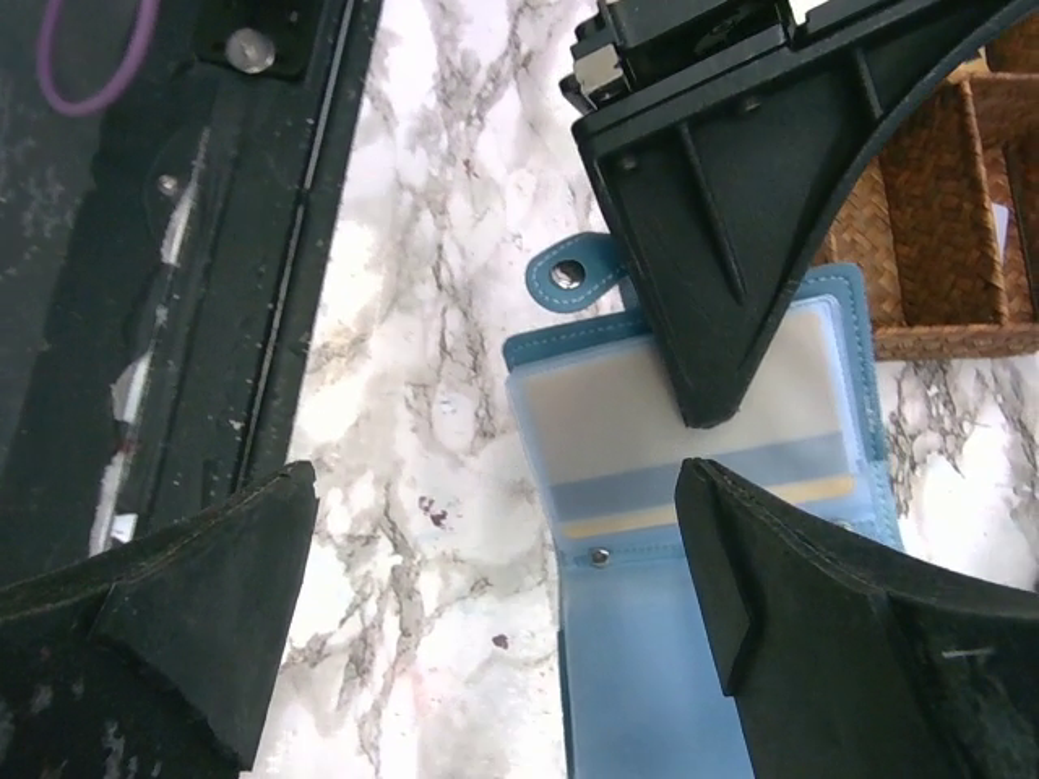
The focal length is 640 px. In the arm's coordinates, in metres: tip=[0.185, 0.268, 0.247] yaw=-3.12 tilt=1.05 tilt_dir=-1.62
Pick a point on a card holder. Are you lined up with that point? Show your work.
Card holder: at (607, 442)
Spot straight below the gripper: (473, 496)
Error right in the image ≈ 0.035 m
Error up in the image ≈ 0.012 m
Image right, in the arm's axes = (cos(yaw), sin(yaw)) = (cos(-3.12), sin(-3.12)) = (-1.000, -0.022)
Image up, in the arm's axes = (-sin(yaw), cos(yaw)) = (0.022, -1.000)
Move = error right · image right + error up · image up = 0.035 · (-1.000, -0.022) + 0.012 · (0.022, -1.000) = (-0.035, -0.013) m
Target = tip + move = (0.185, 0.268) + (-0.035, -0.013) = (0.150, 0.255) m
Length of the move = √((-0.035)² + (-0.013)²) = 0.037 m
Lined up (within 0.02 m)? 0.037 ≥ 0.02, so no
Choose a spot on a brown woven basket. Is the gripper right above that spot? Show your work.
Brown woven basket: at (914, 226)
Spot straight below the gripper: (473, 496)
Error right in the image ≈ 0.282 m
Error up in the image ≈ 0.168 m
Image right, in the arm's axes = (cos(yaw), sin(yaw)) = (cos(-3.12), sin(-3.12)) = (-1.000, -0.022)
Image up, in the arm's axes = (-sin(yaw), cos(yaw)) = (0.022, -1.000)
Move = error right · image right + error up · image up = 0.282 · (-1.000, -0.022) + 0.168 · (0.022, -1.000) = (-0.278, -0.174) m
Target = tip + move = (0.185, 0.268) + (-0.278, -0.174) = (-0.093, 0.094) m
Length of the move = √((-0.278)² + (-0.174)²) = 0.328 m
Lined up (within 0.02 m)? 0.328 ≥ 0.02, so no
